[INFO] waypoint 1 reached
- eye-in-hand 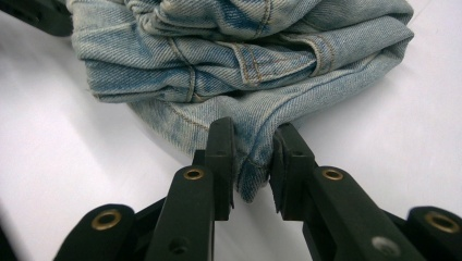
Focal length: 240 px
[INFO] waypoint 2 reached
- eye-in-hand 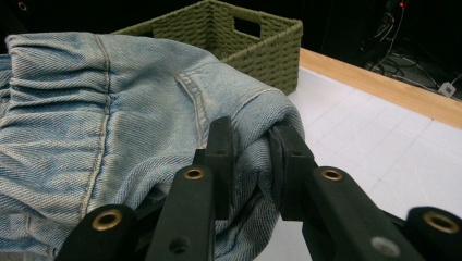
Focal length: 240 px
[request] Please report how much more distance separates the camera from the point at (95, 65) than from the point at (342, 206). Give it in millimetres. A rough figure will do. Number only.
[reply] 90
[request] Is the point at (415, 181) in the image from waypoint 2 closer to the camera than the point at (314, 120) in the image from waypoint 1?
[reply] No
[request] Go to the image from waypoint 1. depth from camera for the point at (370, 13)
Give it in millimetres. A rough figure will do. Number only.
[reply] 112
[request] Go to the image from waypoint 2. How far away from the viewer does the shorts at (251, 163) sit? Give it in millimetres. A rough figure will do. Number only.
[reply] 94
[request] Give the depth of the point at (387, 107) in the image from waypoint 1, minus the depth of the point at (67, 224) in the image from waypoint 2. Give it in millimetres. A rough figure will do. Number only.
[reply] 40
